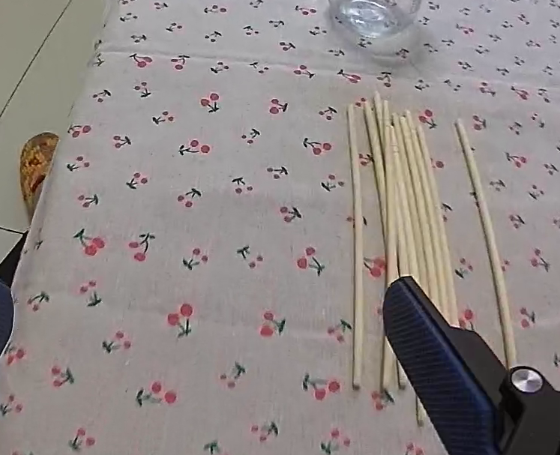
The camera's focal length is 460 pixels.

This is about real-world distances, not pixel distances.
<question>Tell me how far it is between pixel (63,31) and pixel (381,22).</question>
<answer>Going straight from pixel (63,31) to pixel (381,22) covers 900 millimetres.</answer>
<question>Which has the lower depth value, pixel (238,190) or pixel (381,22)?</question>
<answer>Of pixel (238,190) and pixel (381,22), the one in front from the camera's view is pixel (238,190).</answer>
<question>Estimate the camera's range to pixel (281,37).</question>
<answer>Along the camera's viewing axis, pixel (281,37) is 357 millimetres out.</answer>
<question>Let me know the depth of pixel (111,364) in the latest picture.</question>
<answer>The z-distance from the camera to pixel (111,364) in the latest picture is 217 millimetres.</answer>
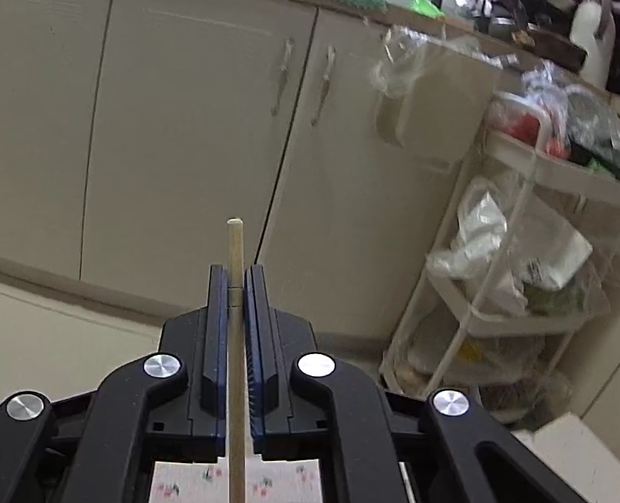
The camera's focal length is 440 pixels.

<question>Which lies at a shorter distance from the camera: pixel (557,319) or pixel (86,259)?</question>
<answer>From the camera's viewpoint, the closer of pixel (557,319) and pixel (86,259) is pixel (557,319).</answer>
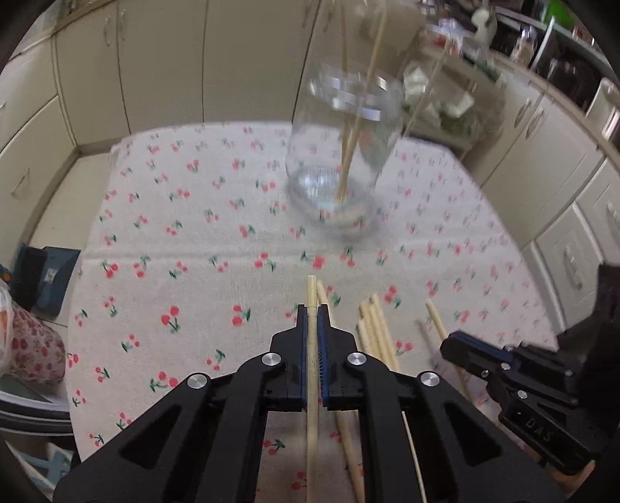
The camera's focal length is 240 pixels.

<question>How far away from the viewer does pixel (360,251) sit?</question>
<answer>The distance from the camera to pixel (360,251) is 198 millimetres.</answer>
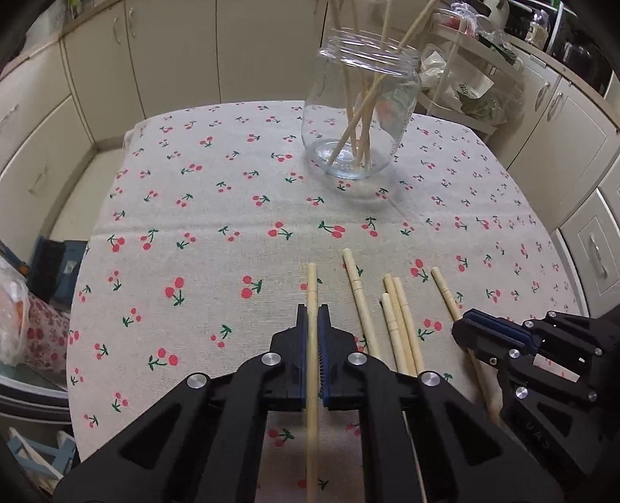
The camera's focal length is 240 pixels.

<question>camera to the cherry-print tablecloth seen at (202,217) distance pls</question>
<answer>In camera coordinates, the cherry-print tablecloth seen at (202,217) has a depth of 158 millimetres.</answer>
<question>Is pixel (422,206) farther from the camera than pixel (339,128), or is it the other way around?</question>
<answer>In this photo, of pixel (422,206) and pixel (339,128), the more distant one is pixel (422,206).</answer>
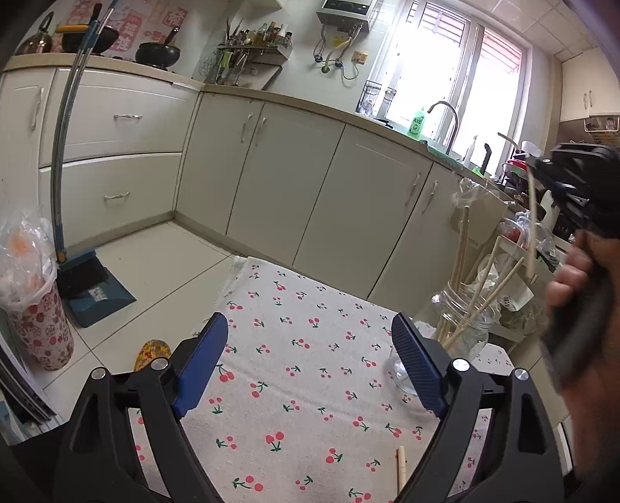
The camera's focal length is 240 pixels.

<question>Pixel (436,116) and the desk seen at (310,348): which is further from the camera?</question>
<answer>Of pixel (436,116) and the desk seen at (310,348), the camera is farther from pixel (436,116).</answer>
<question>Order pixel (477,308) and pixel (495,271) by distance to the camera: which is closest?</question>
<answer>From the camera's viewpoint, the closer of pixel (477,308) and pixel (495,271) is pixel (477,308).</answer>
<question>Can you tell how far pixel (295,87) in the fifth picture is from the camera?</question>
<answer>The camera sees pixel (295,87) in the fifth picture at a depth of 1302 millimetres.</answer>
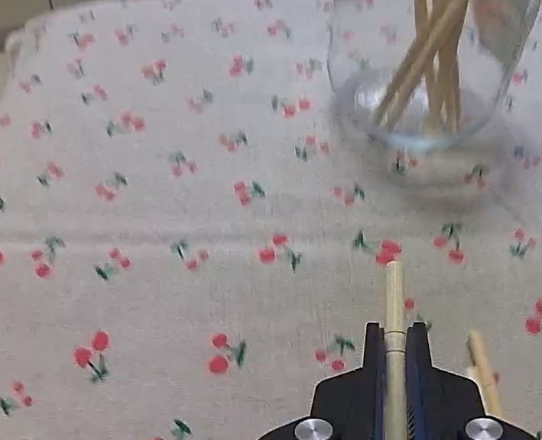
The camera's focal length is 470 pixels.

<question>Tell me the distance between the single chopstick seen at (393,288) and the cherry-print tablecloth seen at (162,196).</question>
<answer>The cherry-print tablecloth seen at (162,196) lies at a distance from the single chopstick seen at (393,288) of about 102 millimetres.</answer>
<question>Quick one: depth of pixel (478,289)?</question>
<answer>In this image, the depth of pixel (478,289) is roughly 162 millimetres.</answer>
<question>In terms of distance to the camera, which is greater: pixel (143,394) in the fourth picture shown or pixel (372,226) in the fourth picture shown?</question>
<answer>Of pixel (143,394) in the fourth picture shown and pixel (372,226) in the fourth picture shown, the camera is farther from pixel (372,226) in the fourth picture shown.</answer>
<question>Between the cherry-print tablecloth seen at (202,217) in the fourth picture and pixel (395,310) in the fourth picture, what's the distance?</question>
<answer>The estimated distance from pixel (395,310) in the fourth picture to the cherry-print tablecloth seen at (202,217) in the fourth picture is 144 millimetres.</answer>
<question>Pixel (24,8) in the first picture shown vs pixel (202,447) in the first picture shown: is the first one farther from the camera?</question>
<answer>yes</answer>
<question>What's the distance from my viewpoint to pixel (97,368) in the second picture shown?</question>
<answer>Looking through the camera, pixel (97,368) in the second picture shown is about 814 millimetres away.</answer>
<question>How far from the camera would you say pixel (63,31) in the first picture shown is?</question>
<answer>Along the camera's viewing axis, pixel (63,31) in the first picture shown is 948 millimetres out.</answer>
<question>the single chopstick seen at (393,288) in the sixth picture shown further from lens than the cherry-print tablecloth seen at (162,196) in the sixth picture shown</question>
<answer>no</answer>
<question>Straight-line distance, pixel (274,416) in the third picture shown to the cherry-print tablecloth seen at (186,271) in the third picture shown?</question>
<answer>In the real scene, pixel (274,416) in the third picture shown and the cherry-print tablecloth seen at (186,271) in the third picture shown are separated by 114 millimetres, point to point.</answer>
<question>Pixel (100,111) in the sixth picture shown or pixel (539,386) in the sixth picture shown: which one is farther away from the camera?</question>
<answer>Of pixel (100,111) in the sixth picture shown and pixel (539,386) in the sixth picture shown, the more distant from the viewpoint is pixel (100,111) in the sixth picture shown.</answer>
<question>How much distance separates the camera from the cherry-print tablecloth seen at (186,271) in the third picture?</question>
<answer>The cherry-print tablecloth seen at (186,271) in the third picture lies at roughly 154 millimetres from the camera.</answer>
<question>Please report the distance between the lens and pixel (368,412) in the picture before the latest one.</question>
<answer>Measured from the camera, pixel (368,412) in the picture before the latest one is 180 millimetres away.</answer>
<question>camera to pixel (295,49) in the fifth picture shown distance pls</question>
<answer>The camera depth at pixel (295,49) in the fifth picture shown is 1194 millimetres.</answer>
